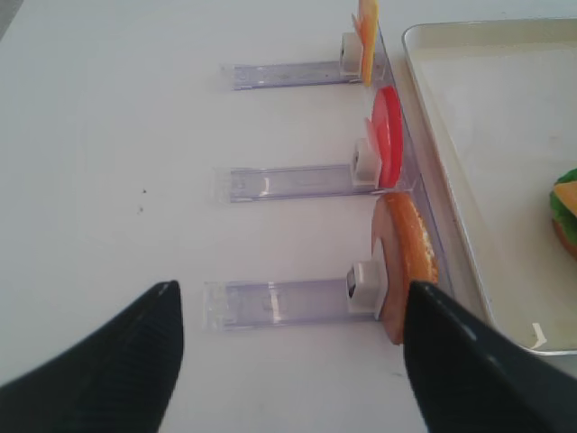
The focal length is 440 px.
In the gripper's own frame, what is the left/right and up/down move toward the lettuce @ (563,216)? Right 19cm / down 5cm
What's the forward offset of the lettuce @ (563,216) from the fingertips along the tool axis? About 17cm
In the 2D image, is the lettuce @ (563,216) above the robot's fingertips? Yes
